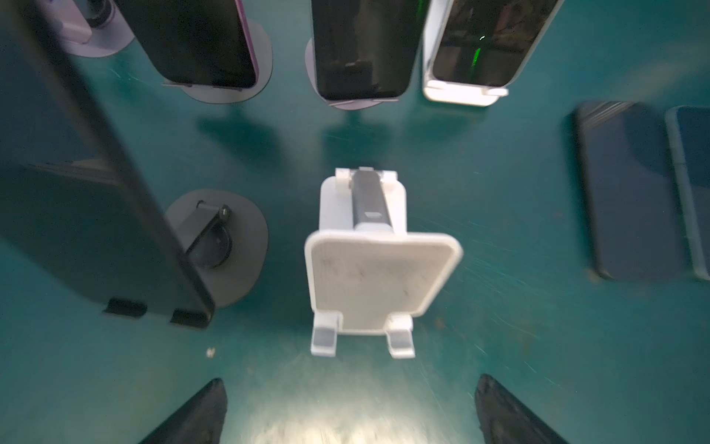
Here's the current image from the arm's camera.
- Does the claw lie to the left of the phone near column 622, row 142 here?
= Yes.
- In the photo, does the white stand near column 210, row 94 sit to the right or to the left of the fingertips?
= left
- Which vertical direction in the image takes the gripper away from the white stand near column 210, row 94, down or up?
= down
